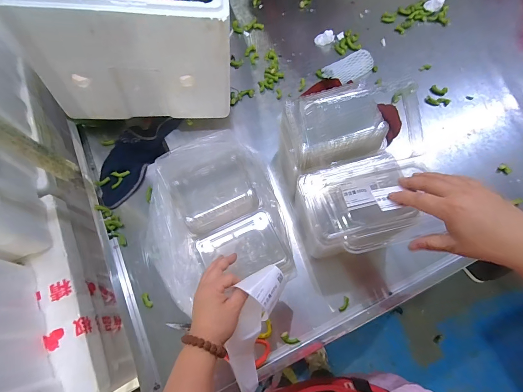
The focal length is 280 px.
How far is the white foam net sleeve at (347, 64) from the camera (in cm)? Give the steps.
Opposite edges: (323, 77), (370, 54)
True span ≈ 13.5 cm
Span in the image = √((370 − 323)² + (77 − 54)²) = 52 px
Distance from the camera = focal length × true span ÷ span in the image = 280 × 13.5 ÷ 52 = 72.7 cm
